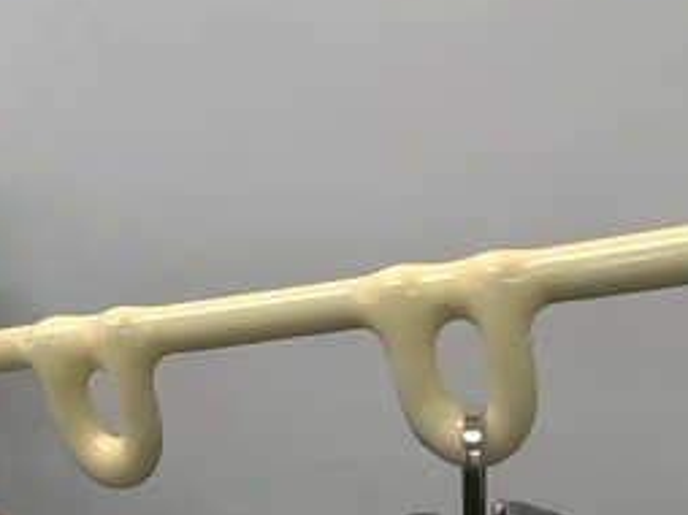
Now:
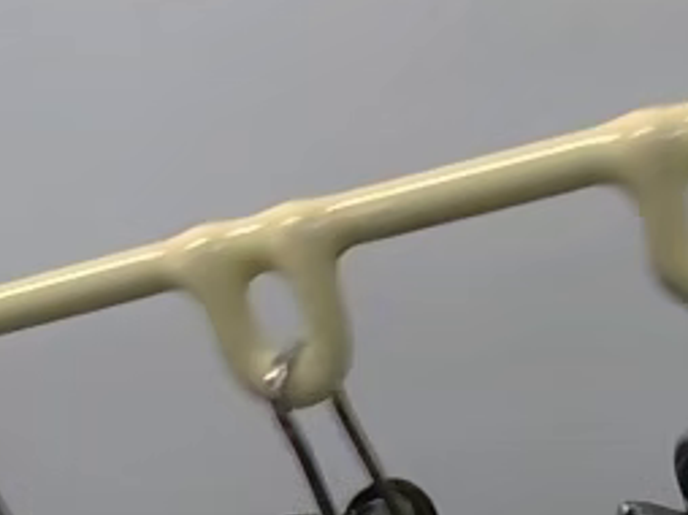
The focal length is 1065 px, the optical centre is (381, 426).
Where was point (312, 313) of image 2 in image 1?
moved
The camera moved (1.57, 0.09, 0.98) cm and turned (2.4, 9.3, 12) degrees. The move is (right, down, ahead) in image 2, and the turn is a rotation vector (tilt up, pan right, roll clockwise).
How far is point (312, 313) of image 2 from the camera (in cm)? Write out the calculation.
In image 1: it moved, so can't triangulate
Estimated depth ≈ 14.5 cm
